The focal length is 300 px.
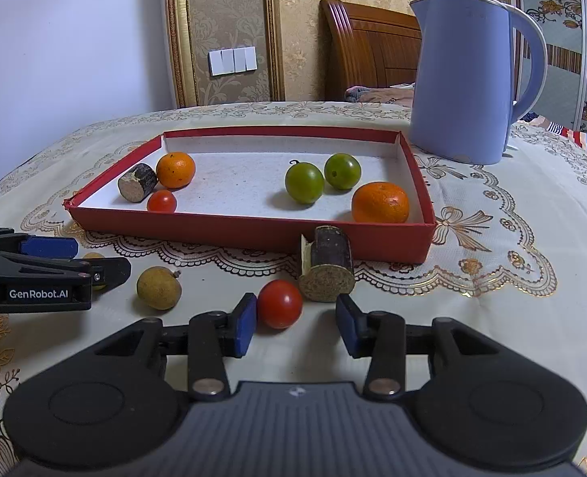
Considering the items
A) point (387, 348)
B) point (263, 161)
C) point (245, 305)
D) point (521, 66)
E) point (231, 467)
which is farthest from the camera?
point (521, 66)

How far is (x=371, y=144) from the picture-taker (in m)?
0.330

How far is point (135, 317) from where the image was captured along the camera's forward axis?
0.169 metres

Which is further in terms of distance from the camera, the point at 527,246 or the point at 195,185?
the point at 195,185

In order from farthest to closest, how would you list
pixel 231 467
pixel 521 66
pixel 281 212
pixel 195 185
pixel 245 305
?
1. pixel 521 66
2. pixel 195 185
3. pixel 281 212
4. pixel 245 305
5. pixel 231 467

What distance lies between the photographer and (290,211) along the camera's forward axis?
25.4 cm

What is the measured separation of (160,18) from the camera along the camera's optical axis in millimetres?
751

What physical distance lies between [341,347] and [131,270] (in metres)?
0.157

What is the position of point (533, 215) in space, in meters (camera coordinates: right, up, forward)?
(0.242, 0.021, 0.231)

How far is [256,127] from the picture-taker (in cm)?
34.9

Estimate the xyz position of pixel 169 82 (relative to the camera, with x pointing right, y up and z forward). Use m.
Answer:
(-0.429, 0.534, 0.871)

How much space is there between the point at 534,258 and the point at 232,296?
9.21 inches

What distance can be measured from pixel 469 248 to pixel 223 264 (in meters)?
0.184

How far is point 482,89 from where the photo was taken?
28.5 cm

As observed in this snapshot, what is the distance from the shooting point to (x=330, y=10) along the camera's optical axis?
951 millimetres

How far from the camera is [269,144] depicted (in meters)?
0.355

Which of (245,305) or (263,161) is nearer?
(245,305)

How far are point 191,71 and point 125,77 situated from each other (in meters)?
0.245

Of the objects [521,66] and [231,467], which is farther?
[521,66]

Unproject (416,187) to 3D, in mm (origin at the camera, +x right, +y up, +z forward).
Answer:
(104, 43, 238)

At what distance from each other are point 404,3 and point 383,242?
65.66 inches

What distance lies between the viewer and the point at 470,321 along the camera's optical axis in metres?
0.151

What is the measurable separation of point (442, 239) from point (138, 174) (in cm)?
28.7
